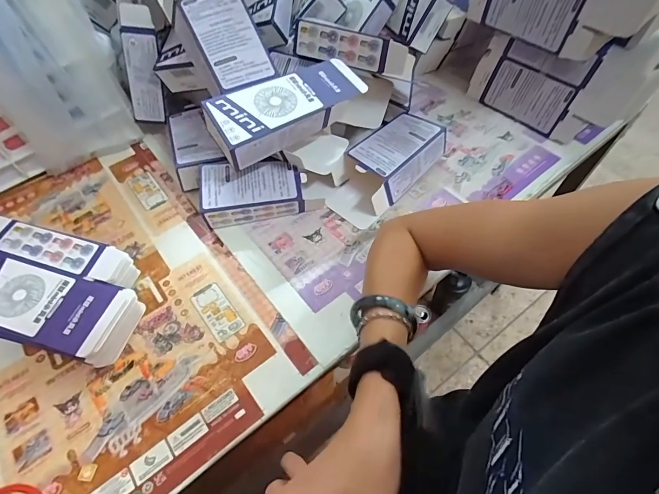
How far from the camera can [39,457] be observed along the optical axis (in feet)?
1.146

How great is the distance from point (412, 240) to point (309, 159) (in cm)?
20.4

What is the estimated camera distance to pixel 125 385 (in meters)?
0.388

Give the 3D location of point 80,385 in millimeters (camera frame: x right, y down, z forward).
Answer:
(-263, 147, 390)

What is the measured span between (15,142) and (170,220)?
9.44 inches

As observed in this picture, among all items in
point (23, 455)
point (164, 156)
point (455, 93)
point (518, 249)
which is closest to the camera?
point (518, 249)

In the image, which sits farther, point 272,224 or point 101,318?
point 272,224

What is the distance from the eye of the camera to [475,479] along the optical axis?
29.2 centimetres

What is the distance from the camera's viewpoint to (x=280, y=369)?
395 millimetres

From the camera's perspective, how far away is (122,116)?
566 millimetres

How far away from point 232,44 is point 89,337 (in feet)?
1.237

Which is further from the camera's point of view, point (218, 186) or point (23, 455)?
point (218, 186)

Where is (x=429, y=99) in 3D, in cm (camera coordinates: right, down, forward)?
(17.7, -26.2, 65.3)

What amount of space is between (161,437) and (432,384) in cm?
84.3

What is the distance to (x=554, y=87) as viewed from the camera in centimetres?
55.7

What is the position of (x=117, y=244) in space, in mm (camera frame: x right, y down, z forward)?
(-285, -3, 494)

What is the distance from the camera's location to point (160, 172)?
1.864 feet

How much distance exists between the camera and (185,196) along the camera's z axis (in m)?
0.537

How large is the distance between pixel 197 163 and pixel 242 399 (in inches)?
12.30

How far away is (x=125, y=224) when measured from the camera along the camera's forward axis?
51.1cm

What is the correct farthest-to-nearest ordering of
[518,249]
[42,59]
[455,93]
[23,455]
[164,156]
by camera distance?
[455,93] > [164,156] > [42,59] > [23,455] > [518,249]

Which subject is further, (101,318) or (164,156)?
(164,156)

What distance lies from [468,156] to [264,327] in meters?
0.399
